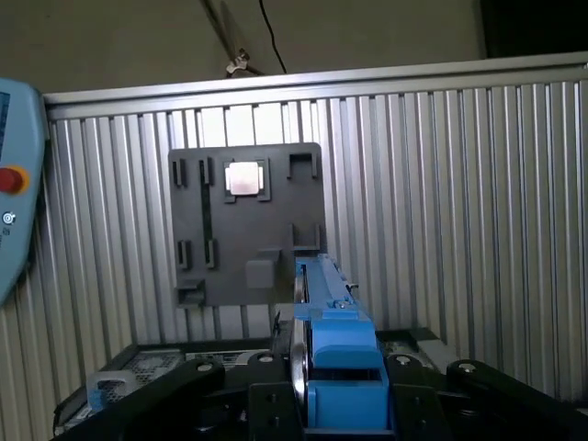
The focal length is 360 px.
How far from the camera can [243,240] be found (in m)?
0.491

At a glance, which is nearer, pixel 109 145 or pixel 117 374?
pixel 117 374

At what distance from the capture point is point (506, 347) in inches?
20.01

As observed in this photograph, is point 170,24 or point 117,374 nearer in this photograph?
point 117,374

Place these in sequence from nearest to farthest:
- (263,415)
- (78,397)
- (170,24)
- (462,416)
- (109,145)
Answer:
1. (263,415)
2. (462,416)
3. (78,397)
4. (109,145)
5. (170,24)

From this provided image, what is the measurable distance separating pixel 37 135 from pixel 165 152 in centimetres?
15.6

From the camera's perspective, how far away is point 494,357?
0.509 meters

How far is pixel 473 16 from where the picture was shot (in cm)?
125.0

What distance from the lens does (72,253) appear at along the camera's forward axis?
0.501m

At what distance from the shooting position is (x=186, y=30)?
1.266 metres

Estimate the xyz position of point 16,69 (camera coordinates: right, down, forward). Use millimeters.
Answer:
(-1010, -553, 1287)

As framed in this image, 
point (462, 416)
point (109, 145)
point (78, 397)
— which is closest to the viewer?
point (462, 416)

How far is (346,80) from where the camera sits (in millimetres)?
489

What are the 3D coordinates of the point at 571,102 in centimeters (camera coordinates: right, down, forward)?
(38.0, -16.5, 49.0)

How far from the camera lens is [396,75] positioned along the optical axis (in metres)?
0.486

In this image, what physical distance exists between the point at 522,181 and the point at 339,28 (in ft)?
3.261

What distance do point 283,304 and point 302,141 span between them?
0.227m

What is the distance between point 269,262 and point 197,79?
111.6 centimetres

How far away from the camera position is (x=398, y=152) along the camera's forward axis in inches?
19.36

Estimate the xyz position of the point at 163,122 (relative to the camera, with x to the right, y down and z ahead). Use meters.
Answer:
(-0.180, -0.137, 0.490)

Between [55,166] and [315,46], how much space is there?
3.324ft

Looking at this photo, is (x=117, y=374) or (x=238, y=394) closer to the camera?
(x=238, y=394)

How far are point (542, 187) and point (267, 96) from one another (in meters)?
0.400
